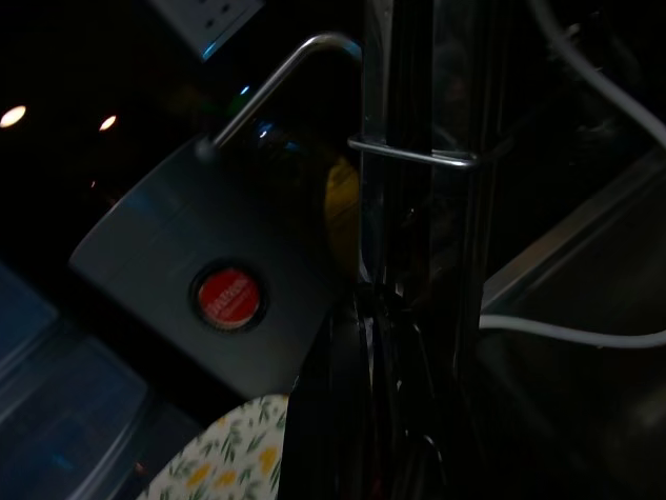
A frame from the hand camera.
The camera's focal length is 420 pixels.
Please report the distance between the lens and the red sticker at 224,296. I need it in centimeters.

Around 26.5 cm

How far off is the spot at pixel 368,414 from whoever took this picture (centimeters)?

Around 6.7 cm

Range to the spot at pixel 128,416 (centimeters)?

Around 36.6 cm

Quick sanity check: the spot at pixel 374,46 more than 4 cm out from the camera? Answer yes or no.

Yes

